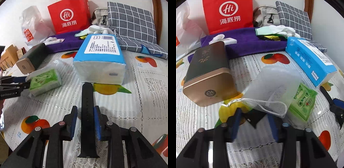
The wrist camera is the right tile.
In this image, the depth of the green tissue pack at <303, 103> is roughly 11 cm.
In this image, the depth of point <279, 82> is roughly 16 cm.
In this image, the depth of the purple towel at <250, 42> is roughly 19 cm.
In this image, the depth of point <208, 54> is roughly 11 cm.
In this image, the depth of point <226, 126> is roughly 7 cm.
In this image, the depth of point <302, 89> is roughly 13 cm.
